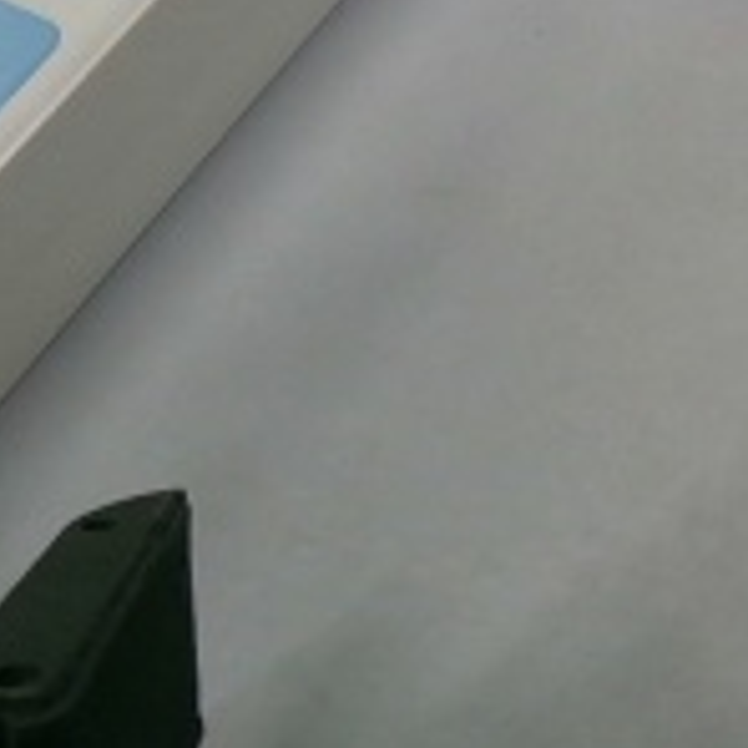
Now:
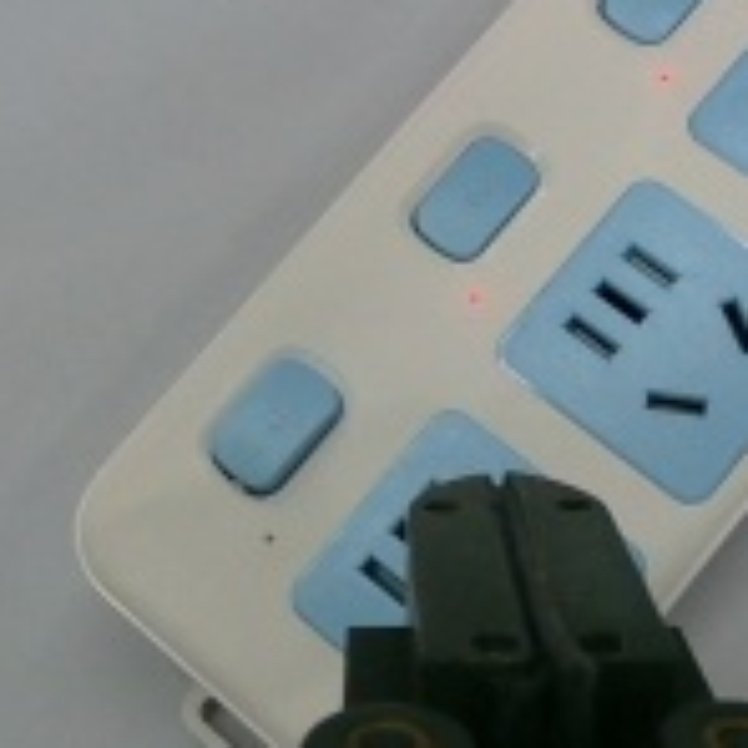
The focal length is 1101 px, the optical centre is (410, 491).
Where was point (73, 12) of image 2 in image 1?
out of view
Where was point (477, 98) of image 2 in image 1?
out of view
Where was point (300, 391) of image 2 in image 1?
out of view
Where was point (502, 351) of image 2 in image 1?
out of view
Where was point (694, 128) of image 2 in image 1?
out of view
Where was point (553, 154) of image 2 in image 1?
out of view
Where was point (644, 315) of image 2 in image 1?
out of view
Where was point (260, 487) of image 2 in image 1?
out of view
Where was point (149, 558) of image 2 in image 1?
out of view
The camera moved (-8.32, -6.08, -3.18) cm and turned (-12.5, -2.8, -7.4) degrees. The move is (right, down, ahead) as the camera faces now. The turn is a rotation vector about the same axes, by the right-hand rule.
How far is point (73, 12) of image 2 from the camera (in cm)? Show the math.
Same point in image 1: out of view, so can't triangulate
Depth ≈ 20.0 cm
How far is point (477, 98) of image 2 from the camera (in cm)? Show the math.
Same point in image 1: out of view, so can't triangulate
Depth ≈ 15.8 cm
